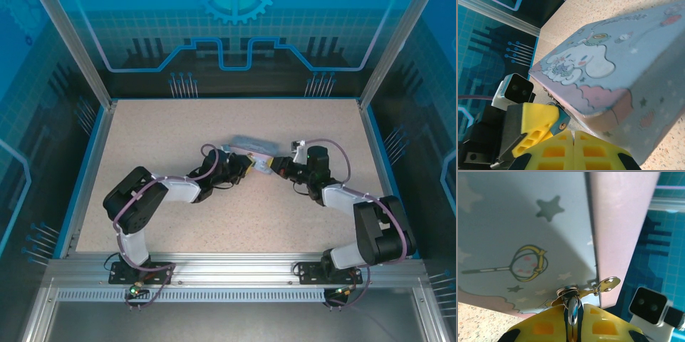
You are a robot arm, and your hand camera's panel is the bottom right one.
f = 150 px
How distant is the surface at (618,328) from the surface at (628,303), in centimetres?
Roughly 58.7 centimetres
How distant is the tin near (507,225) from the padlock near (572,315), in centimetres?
Roughly 4.7 centimetres
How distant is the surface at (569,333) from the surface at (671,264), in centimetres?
Roughly 64.5 centimetres
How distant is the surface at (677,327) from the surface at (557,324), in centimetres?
Roughly 18.3 centimetres
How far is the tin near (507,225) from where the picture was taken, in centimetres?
Roughly 3.4 centimetres
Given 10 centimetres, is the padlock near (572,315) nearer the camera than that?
Yes
